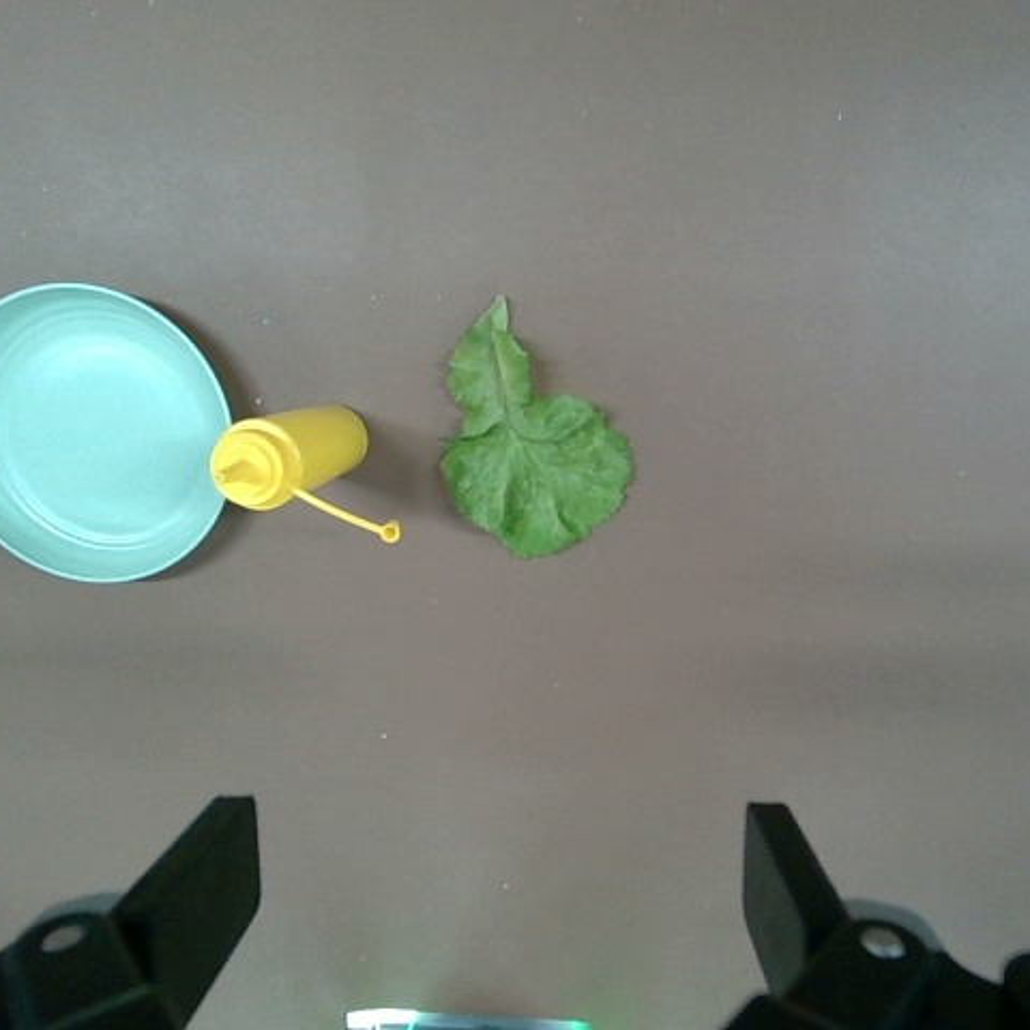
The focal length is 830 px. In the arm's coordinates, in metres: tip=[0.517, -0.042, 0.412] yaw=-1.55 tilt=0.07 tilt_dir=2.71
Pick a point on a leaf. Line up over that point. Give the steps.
Leaf: at (537, 466)
Spot straight below the gripper: (560, 498)
Gap right in the image: about -0.015 m
Gap up in the image: about 0.022 m
Image right, in the arm's axes = (cos(yaw), sin(yaw)) = (cos(-1.55), sin(-1.55)) = (0.021, -1.000)
Image up, in the arm's axes = (-sin(yaw), cos(yaw)) = (1.000, 0.021)
Move = gap right * image right + gap up * image up = -0.015 * (0.021, -1.000) + 0.022 * (1.000, 0.021) = (0.022, 0.015) m
New position = tip + move = (0.517, -0.042) + (0.022, 0.015) = (0.539, -0.027) m
Distance to move = sqrt(0.022^2 + 0.015^2) = 0.027 m
Lined up before moving (within 0.02 m)? 0.027 >= 0.02, so no
